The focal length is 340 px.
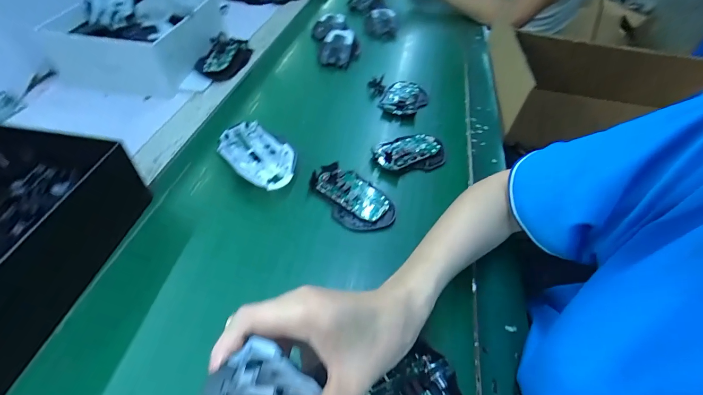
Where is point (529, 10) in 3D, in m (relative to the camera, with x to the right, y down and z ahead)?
(0.433, -0.455, 0.823)

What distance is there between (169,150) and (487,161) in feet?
1.505

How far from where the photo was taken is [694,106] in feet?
0.676

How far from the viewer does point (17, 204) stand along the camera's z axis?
353 mm

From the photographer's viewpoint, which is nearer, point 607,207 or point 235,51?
point 607,207

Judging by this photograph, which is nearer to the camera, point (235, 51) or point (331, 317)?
point (331, 317)

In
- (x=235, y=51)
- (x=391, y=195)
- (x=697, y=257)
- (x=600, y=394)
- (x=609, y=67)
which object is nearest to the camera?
(x=697, y=257)

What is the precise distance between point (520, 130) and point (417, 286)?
85.9cm

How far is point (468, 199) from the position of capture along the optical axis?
0.360 meters

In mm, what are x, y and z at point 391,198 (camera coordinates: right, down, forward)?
(51, 1, 435)

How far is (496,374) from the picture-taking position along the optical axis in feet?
0.984

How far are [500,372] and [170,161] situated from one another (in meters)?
0.463

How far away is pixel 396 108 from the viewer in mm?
557

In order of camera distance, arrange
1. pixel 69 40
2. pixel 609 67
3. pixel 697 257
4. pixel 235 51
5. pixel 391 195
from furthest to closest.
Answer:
pixel 609 67 > pixel 235 51 > pixel 69 40 > pixel 391 195 > pixel 697 257

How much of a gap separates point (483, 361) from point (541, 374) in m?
0.062

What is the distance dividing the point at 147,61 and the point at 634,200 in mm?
621

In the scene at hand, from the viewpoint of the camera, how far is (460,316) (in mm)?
341

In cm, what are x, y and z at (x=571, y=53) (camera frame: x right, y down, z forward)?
(47.9, -31.4, 73.5)

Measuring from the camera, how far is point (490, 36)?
2.574 ft

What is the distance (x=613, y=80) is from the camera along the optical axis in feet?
2.745

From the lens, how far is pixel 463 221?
337mm

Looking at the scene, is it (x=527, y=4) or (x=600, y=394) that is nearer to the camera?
(x=600, y=394)

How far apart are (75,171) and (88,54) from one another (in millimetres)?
270
